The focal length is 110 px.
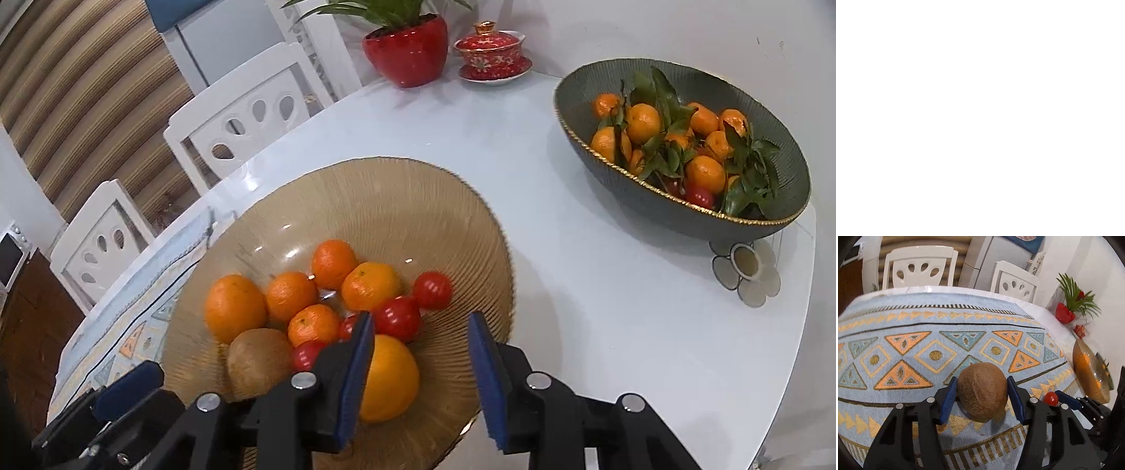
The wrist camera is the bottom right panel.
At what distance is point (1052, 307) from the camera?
650 mm

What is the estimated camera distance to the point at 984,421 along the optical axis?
11.1 cm

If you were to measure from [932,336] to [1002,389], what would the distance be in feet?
0.426

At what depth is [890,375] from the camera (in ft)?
0.342

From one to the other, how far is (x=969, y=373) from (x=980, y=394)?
0.074ft

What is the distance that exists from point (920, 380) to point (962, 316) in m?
0.153

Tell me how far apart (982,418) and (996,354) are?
10.5 centimetres

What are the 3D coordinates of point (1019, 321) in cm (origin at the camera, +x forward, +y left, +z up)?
(28.5, -10.6, 8.2)

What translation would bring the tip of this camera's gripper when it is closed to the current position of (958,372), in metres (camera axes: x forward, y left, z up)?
(0.012, 0.031, 0.007)

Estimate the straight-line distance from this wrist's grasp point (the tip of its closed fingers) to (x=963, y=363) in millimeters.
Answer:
39

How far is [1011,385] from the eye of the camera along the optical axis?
100 millimetres

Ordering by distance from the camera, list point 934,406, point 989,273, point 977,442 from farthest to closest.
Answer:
point 989,273 > point 977,442 > point 934,406

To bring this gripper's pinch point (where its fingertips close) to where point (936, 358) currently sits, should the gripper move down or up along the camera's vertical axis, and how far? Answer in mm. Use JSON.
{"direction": "up", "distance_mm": 25}

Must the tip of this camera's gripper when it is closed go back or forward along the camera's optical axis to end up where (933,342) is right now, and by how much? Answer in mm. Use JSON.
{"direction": "forward", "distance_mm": 27}

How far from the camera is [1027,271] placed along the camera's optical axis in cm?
66.6

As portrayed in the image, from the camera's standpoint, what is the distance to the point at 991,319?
24.3cm

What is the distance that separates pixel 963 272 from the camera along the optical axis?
1055mm

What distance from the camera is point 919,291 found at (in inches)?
10.67

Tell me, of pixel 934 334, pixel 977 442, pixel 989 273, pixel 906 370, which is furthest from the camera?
pixel 989 273

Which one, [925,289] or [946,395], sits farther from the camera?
[925,289]

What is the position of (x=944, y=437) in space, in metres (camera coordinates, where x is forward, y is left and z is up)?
(0.087, 0.039, -0.090)

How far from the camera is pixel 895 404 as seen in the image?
0.087 meters

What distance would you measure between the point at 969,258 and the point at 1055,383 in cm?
132.8

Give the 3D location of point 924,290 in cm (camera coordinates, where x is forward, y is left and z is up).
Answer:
(28.3, 18.1, 19.3)

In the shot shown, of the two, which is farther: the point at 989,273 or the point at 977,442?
the point at 989,273

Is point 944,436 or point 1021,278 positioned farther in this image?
point 1021,278

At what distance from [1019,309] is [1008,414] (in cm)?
37.6
